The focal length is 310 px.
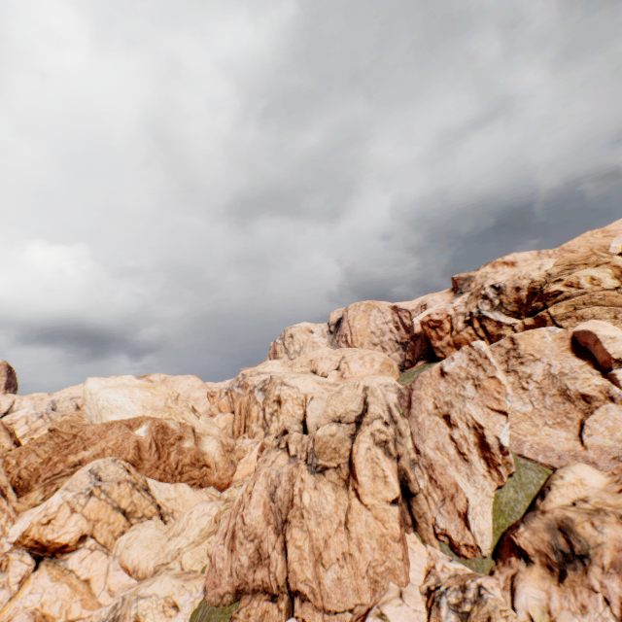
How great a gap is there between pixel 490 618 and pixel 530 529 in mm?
3027

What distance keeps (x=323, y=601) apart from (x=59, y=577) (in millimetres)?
24210

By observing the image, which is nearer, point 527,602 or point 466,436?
point 527,602

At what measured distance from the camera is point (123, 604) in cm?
1762

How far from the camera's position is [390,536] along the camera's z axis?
12320mm

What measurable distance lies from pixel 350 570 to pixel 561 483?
8.74 metres

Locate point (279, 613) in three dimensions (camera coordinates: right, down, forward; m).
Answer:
(-1.35, 12.93, 13.28)

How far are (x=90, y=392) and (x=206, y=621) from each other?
150 feet

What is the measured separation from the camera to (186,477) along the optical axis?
3859 cm

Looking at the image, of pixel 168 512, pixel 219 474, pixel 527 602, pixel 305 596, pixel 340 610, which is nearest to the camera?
pixel 527 602

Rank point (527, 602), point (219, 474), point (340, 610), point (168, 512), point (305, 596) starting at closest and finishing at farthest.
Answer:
point (527, 602) < point (340, 610) < point (305, 596) < point (168, 512) < point (219, 474)

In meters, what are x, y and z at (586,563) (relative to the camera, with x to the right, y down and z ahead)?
(7.99, 7.32, 9.02)

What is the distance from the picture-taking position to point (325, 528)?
46.1ft

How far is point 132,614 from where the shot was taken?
55.1 ft

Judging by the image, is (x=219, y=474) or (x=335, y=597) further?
(x=219, y=474)

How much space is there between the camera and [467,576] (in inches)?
426

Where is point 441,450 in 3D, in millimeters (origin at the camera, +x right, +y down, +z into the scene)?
(6134, 6544, 14594)

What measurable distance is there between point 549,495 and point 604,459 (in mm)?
2731

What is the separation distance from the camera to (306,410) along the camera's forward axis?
2000 cm

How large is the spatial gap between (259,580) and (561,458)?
47.1 ft

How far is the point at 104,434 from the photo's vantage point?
1419 inches

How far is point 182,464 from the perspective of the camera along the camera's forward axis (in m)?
38.9

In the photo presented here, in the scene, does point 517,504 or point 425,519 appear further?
point 425,519
